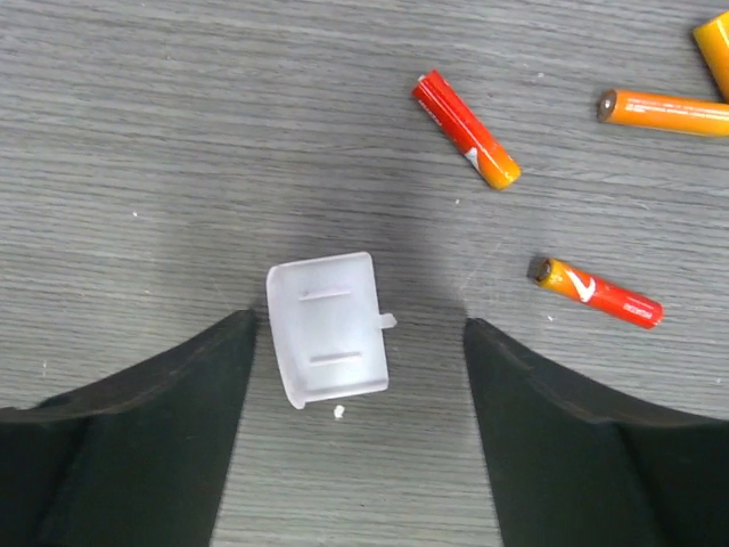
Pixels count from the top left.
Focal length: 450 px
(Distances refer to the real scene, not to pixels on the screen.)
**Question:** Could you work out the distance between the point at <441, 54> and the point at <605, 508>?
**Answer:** 131 mm

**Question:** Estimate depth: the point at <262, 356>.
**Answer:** 154 mm

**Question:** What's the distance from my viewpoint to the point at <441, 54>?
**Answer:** 143 mm

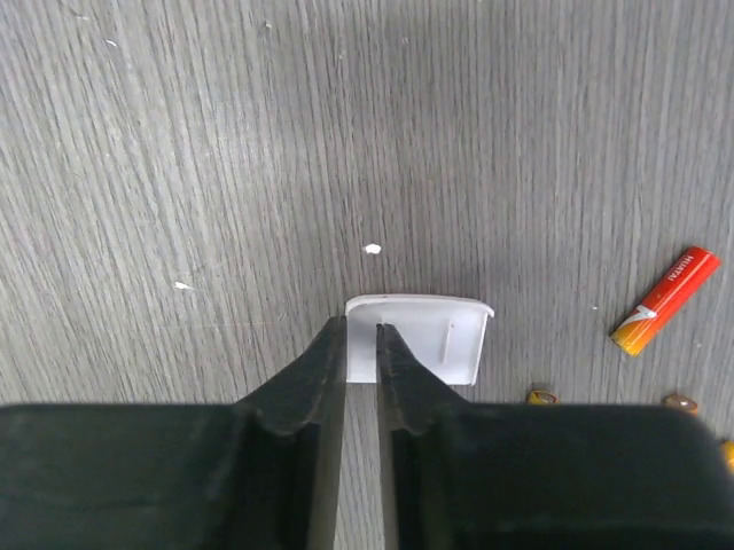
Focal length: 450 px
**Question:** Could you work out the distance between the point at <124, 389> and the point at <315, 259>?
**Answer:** 80 mm

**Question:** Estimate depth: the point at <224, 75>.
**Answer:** 124 mm

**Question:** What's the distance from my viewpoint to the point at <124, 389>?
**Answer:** 152 mm

